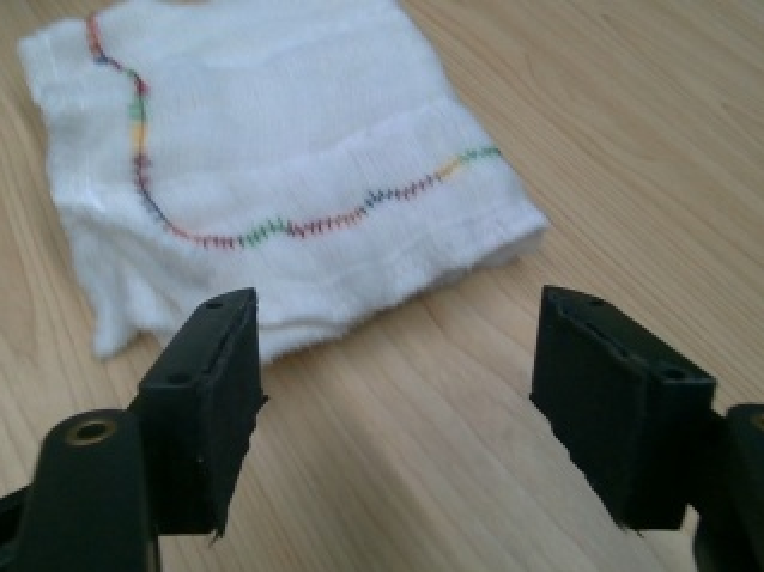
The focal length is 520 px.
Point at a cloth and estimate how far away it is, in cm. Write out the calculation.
Location: (274, 161)
Endpoints: (61, 218), (465, 109)
Size in pixels = √((465 − 61)² + (218 − 109)²) = 418 px
Actual size ≈ 13.0 cm
Distance from the camera = focal length × actual size / size in pixels = 520 × 13.0 / 418 = 16.2 cm
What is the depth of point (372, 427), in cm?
14.6
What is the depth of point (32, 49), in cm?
18.0
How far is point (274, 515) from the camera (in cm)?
13.2
